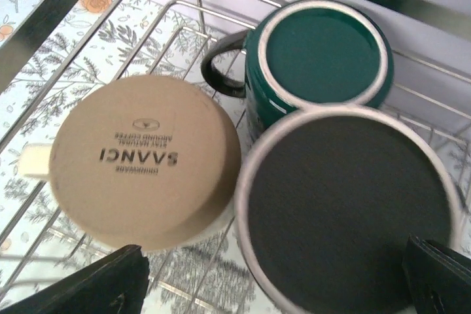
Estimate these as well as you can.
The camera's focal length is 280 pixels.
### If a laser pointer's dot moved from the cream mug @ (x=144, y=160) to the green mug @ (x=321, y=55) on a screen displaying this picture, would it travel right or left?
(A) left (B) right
(B) right

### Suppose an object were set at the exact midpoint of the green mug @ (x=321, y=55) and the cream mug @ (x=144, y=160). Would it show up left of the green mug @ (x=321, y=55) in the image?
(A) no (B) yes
(B) yes

